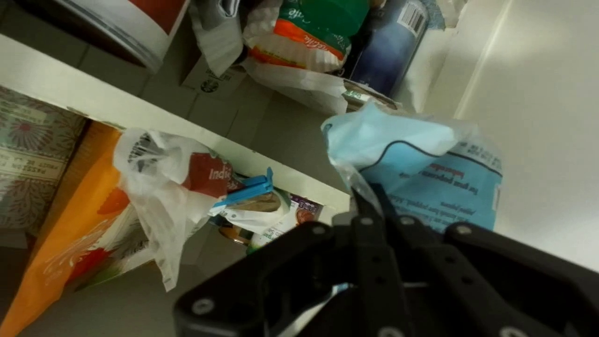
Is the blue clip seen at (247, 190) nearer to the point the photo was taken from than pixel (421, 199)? no
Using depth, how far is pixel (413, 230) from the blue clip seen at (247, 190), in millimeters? 197 mm
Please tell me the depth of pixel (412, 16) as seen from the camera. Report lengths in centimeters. 41.7 cm
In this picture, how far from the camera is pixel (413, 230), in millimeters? 121 mm
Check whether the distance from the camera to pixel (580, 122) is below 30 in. yes
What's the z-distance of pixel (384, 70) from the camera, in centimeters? 42.4 cm
